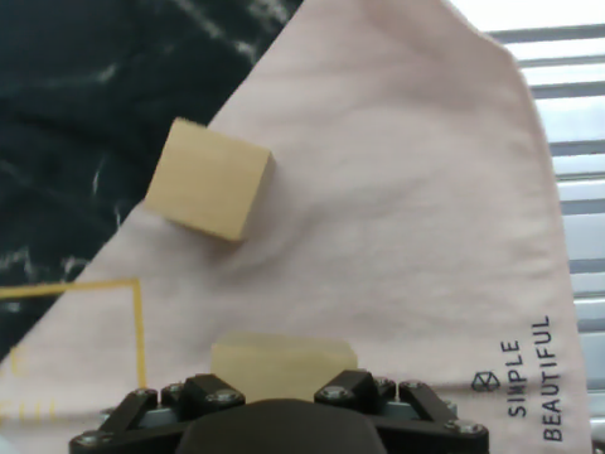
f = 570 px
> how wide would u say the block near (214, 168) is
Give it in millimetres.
63 mm
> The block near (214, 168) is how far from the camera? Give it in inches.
13.1 in
